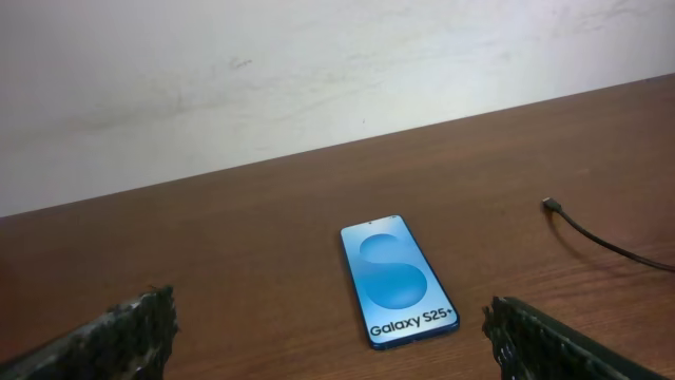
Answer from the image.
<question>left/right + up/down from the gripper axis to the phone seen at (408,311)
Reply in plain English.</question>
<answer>In gripper coordinates, pointing the fingers straight at the phone seen at (408,311) calls for a shift of 5.9 cm to the right and 14.4 cm down.</answer>
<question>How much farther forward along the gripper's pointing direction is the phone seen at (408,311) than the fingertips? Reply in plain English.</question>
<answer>Measured along the approach axis, the fingertips are short of the phone seen at (408,311) by 14.1 cm.</answer>
